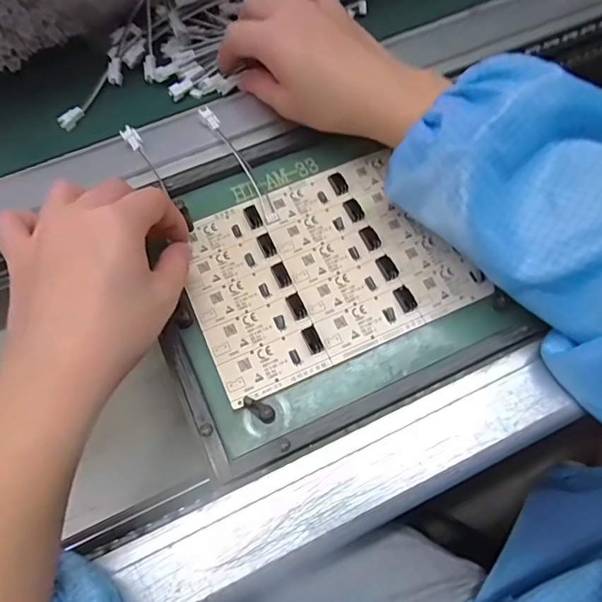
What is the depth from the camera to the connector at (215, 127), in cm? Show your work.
Edge pixels: (201, 106), (275, 222)
Real span across the line of sight: about 9.5 cm
Span in the image = sqrt((275 - 201)^2 + (222 - 106)^2) = 138 px
Focal length: about 460 px
Depth = focal length * real span / span in the image = 460 * 9.5 / 138 = 31.7 cm
